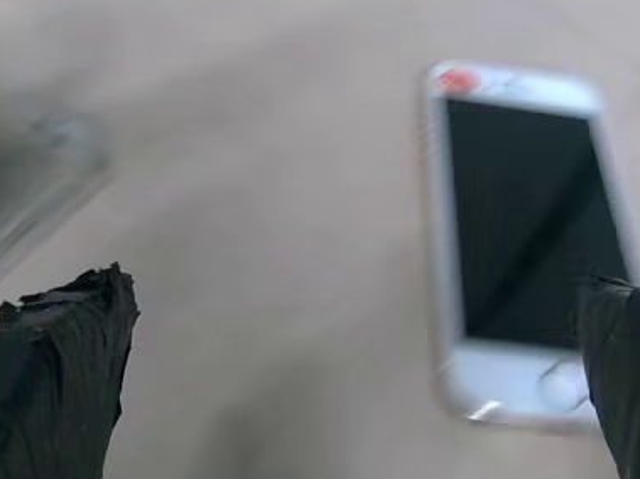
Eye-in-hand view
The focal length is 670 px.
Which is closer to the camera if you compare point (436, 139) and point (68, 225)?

Point (68, 225)

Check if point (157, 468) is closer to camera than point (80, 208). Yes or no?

Yes

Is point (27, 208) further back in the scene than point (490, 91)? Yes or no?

No

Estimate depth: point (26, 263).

5.7 inches

